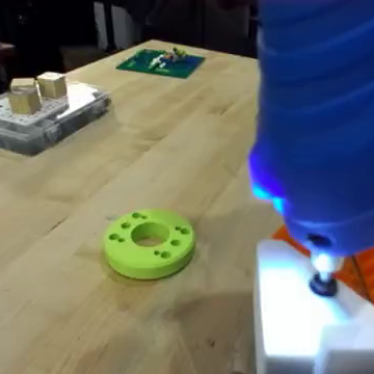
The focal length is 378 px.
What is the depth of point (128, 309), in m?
0.328
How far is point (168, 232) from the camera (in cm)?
38.8
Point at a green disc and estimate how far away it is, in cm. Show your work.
Pixel: (148, 246)
Opposite edges: (103, 244), (194, 244)
Apparent size = 194 − 103 = 91 px
True size ≈ 8.7 cm
Depth = focal length × true size ÷ apparent size = 378 × 8.7 ÷ 91 = 36.1 cm
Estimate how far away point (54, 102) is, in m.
0.575
